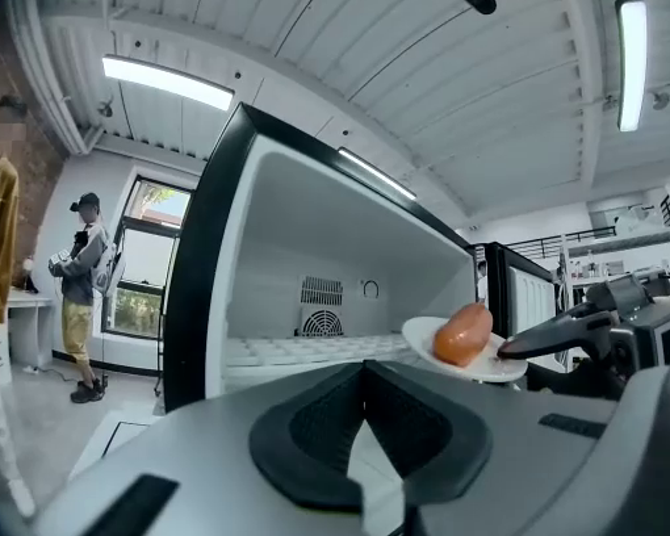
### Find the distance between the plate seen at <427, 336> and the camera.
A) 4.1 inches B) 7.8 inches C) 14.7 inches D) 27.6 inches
B

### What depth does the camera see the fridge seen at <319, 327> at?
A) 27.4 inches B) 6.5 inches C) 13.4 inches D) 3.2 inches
C

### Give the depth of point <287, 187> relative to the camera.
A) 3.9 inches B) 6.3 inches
B

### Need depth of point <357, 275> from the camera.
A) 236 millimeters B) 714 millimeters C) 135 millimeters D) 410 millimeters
D

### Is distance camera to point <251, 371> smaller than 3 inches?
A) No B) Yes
A

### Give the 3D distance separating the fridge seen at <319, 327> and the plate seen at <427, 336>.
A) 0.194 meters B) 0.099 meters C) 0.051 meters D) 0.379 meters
A

